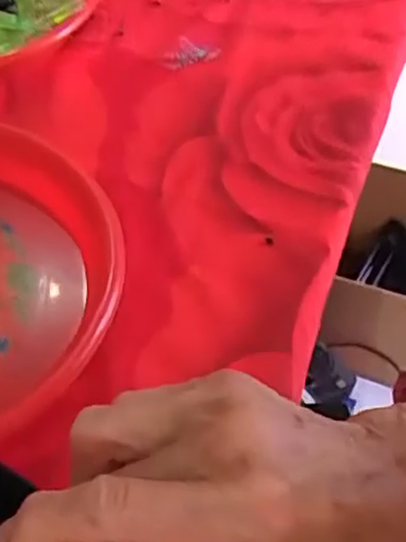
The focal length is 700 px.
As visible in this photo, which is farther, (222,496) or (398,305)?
(398,305)

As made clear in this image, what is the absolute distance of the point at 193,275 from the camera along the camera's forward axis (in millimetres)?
400

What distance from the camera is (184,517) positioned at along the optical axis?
187mm

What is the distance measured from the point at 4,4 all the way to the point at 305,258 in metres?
0.277

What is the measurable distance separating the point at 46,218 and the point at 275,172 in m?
0.153

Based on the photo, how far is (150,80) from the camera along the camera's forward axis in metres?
0.525

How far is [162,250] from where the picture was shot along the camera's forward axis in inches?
15.96

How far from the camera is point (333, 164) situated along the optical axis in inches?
19.09

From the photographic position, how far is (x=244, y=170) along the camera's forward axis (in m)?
0.470

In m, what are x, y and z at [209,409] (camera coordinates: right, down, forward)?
(0.002, 0.044, 0.218)

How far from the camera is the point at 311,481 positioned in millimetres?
204

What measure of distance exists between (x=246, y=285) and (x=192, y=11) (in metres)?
0.281

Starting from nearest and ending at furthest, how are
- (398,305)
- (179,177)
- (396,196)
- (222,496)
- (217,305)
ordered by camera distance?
(222,496) → (217,305) → (179,177) → (398,305) → (396,196)

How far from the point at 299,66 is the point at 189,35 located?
85 millimetres

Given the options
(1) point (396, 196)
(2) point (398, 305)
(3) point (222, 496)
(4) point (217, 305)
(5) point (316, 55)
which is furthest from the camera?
(1) point (396, 196)

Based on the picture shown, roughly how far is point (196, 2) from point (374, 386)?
0.482 meters

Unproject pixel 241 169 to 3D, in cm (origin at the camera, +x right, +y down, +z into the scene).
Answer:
(2.3, -6.4, 47.0)

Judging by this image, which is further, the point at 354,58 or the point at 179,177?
the point at 354,58

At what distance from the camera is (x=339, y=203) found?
459 millimetres

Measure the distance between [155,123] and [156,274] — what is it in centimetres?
13.6

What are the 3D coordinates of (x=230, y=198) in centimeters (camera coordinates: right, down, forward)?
(1.6, -4.4, 45.0)

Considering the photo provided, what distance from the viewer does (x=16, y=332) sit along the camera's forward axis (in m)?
0.365

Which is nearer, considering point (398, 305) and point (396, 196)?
point (398, 305)
